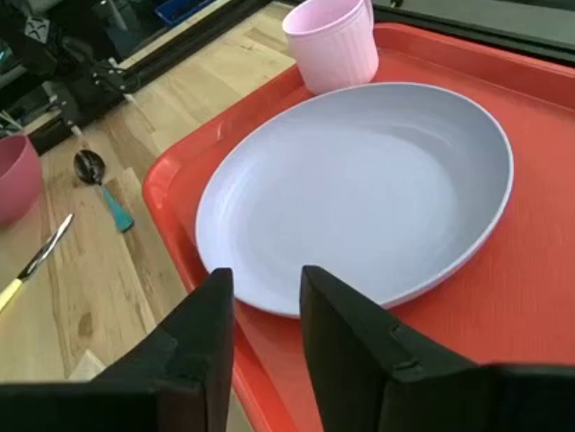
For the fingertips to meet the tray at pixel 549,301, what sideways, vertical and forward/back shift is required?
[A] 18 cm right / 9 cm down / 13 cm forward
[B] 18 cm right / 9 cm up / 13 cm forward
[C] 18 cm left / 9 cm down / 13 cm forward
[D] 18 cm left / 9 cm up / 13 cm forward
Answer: A
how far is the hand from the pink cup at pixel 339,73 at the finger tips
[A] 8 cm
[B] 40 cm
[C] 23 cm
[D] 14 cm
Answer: B
